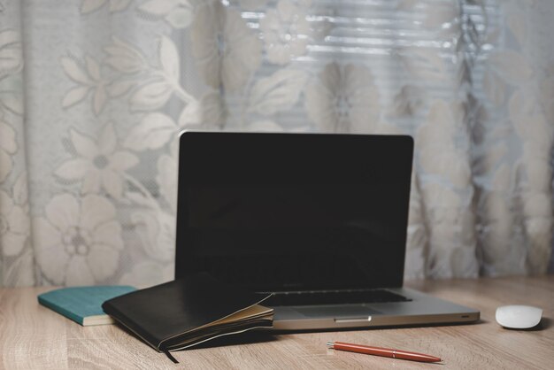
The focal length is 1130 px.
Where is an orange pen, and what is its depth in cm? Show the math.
Position in the image: (382, 351)
Edges: (327, 344), (441, 360)
Size in pixels = sqrt((441 - 327)**2 + (360 - 344)**2) = 115 px
Physical size ~ 13.7 cm
Distance = focal length * physical size / size in pixels = 1130 * 13.7 / 115 = 134.6 cm
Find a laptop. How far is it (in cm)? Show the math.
Position in the image: (305, 227)
Edges: (180, 168), (478, 312)
Size in pixels = sqrt((478 - 180)**2 + (312 - 168)**2) = 331 px
Physical size ~ 47.0 cm
Distance = focal length * physical size / size in pixels = 1130 * 47.0 / 331 = 160.5 cm
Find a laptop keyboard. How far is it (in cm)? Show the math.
Position in the image: (333, 298)
Edges: (262, 304), (409, 298)
Size in pixels = sqrt((409 - 262)**2 + (304 - 298)**2) = 147 px
Physical size ~ 20.7 cm
Distance = focal length * physical size / size in pixels = 1130 * 20.7 / 147 = 159.1 cm
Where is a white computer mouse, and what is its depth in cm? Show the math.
Position in the image: (519, 316)
Edges: (496, 316), (542, 315)
Size in pixels = sqrt((542 - 496)**2 + (316 - 315)**2) = 46 px
Physical size ~ 6.0 cm
Distance = focal length * physical size / size in pixels = 1130 * 6.0 / 46 = 147.4 cm
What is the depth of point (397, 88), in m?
1.834
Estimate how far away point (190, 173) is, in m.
1.560
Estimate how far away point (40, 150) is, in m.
1.691
